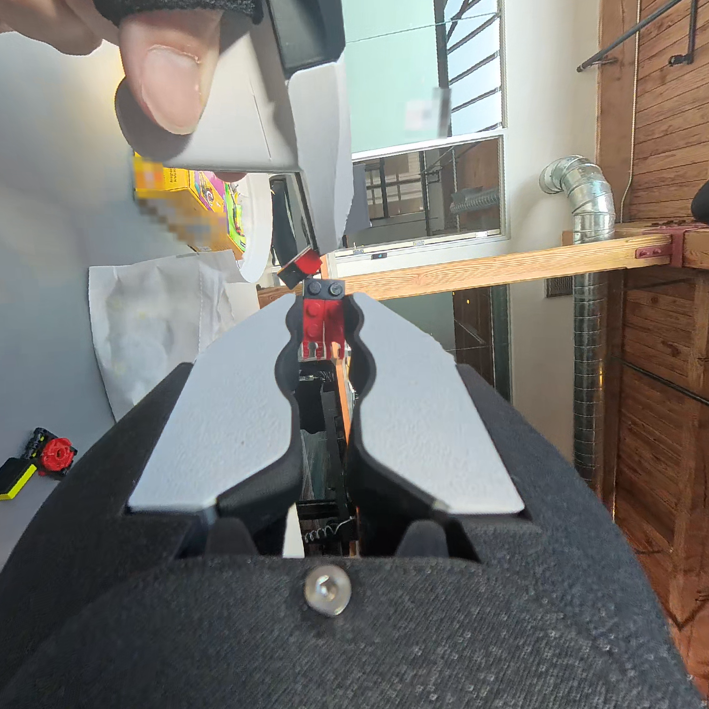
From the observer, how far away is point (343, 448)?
6.822ft

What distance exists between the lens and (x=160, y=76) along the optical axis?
76 mm

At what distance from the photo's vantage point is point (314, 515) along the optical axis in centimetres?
251.5

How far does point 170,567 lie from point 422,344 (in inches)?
2.91

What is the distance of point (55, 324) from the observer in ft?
0.649

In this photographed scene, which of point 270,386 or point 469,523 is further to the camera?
point 270,386

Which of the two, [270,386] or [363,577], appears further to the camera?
[270,386]

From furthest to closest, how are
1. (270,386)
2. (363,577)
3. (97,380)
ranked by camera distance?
(97,380) → (270,386) → (363,577)

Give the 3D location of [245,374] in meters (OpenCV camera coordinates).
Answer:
(-0.026, 0.004, 0.089)

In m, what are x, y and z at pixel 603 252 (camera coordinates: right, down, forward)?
(1.586, -0.669, 2.524)

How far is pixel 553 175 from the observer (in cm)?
319.3

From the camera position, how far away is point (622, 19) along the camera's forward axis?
10.248 feet

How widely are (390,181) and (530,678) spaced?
13.345ft

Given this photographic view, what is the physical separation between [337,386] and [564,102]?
11.220 feet

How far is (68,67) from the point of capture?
0.720ft

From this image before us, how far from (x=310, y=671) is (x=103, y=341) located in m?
0.241

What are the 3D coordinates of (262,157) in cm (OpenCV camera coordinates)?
(-2.6, -5.5, 10.0)

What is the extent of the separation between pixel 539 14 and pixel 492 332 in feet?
9.308

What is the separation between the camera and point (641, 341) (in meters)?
3.808

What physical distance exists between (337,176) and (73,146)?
0.735ft

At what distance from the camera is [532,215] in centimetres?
370.8

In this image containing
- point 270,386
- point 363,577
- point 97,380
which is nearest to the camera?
point 363,577
